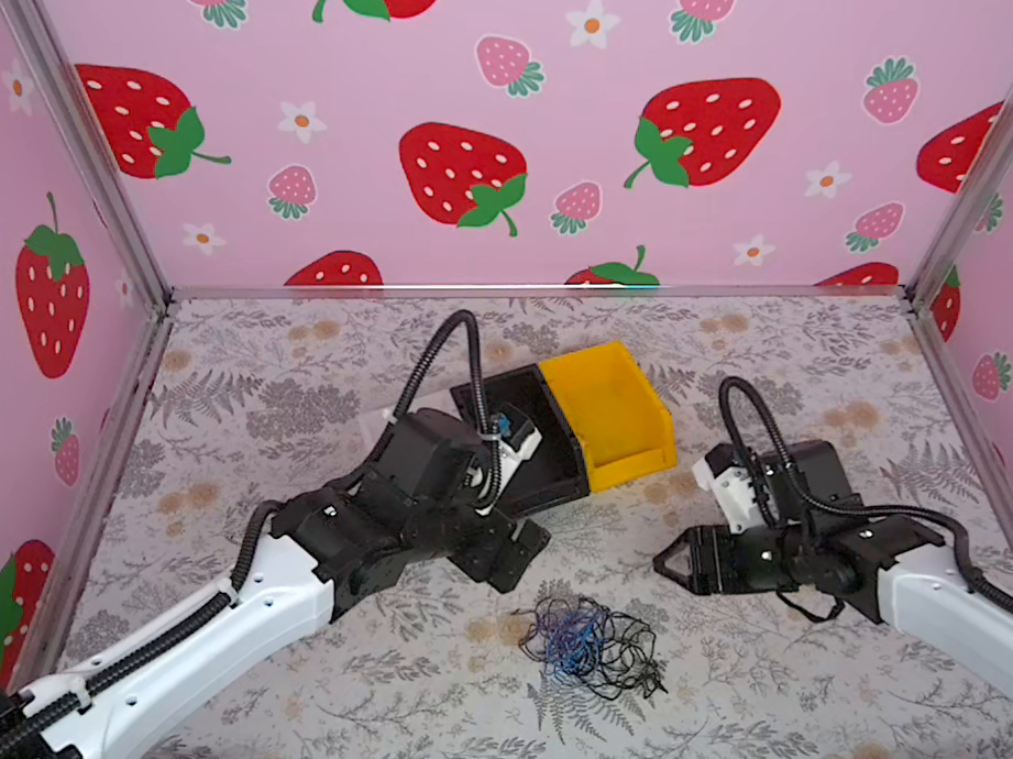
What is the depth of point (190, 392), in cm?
111.9
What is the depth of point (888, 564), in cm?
60.4
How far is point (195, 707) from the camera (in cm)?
47.7
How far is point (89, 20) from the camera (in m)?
0.942
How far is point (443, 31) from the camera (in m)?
0.946
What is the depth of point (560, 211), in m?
1.170
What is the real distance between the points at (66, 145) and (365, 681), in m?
0.759
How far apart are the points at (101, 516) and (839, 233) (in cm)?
110.1
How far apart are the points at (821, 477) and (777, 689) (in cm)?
30.2
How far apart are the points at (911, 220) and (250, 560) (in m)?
1.066
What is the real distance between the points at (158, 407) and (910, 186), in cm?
108.8
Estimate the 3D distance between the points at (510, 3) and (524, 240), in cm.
35.6
